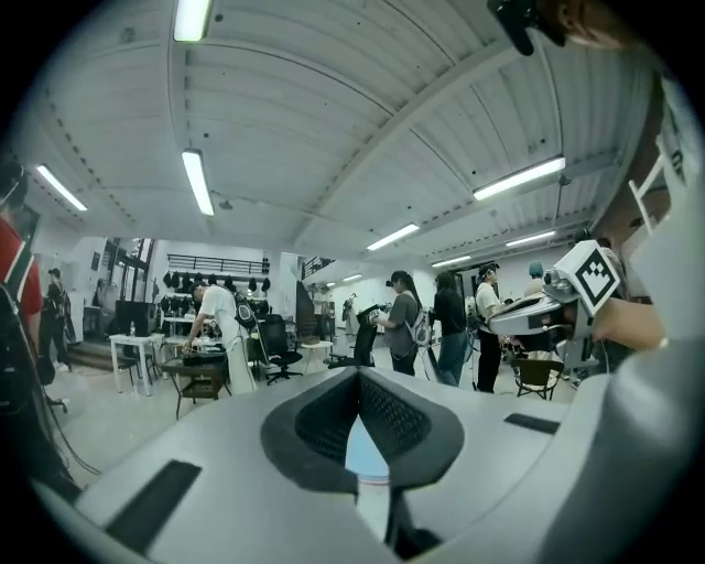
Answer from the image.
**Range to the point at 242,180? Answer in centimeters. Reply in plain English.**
The camera is separated from the point at 242,180 by 180.3 cm.

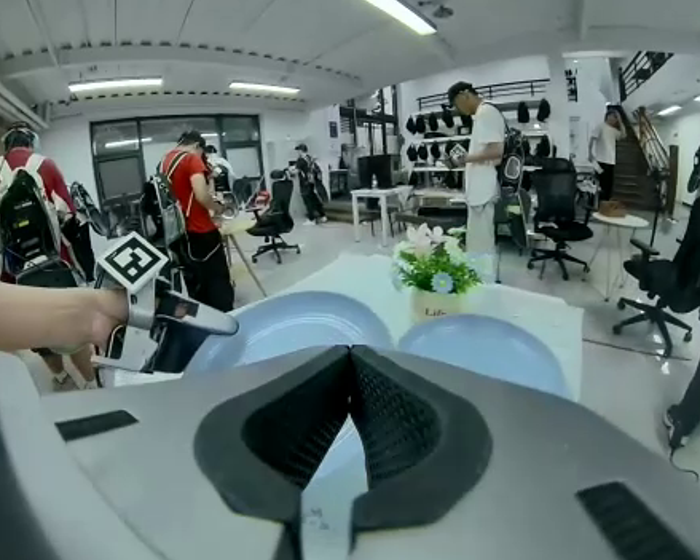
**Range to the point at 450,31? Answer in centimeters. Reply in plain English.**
The camera is separated from the point at 450,31 by 196.4 cm.

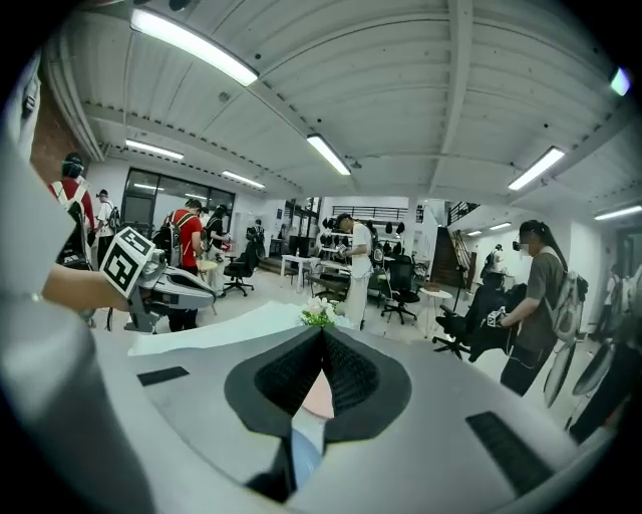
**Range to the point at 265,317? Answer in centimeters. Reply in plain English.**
The camera is separated from the point at 265,317 by 67.5 cm.

